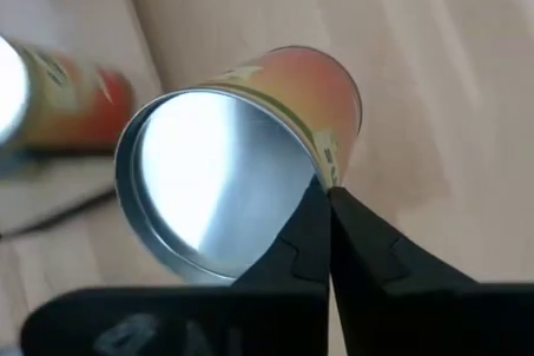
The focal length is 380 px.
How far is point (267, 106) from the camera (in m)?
0.099
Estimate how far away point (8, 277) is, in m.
0.392
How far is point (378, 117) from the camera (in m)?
0.305
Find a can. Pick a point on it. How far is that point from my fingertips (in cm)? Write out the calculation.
Where the fingertips would meet: pixel (330, 210), depth ≈ 10.9 cm
Can: pixel (26, 98), depth ≈ 21.6 cm
Ahead = object depth − fingertip depth = 21.6 − 10.9 = 10.7 cm
Right of the fingertips ≈ -16.3 cm
Down from the fingertips ≈ -4.5 cm
Distance = √(ahead² + right² + down²) = √(10.7² + (-16.3)² + (-4.5)²) = 20.0 cm
